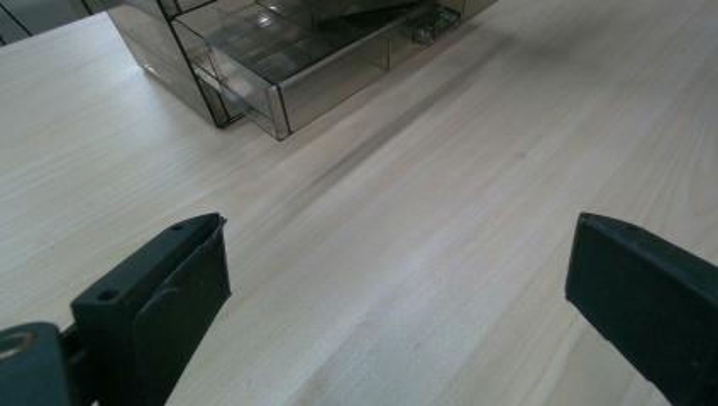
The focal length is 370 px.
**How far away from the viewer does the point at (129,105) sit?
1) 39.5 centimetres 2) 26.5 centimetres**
2

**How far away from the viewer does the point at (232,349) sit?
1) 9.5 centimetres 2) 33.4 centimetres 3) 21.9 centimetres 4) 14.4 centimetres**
4

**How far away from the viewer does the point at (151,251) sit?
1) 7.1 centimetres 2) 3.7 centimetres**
1

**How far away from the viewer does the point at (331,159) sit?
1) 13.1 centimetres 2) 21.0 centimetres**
2

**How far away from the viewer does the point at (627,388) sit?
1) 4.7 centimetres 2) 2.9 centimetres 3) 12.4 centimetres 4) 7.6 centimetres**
3

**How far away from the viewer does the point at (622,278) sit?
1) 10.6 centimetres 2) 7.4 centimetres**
2

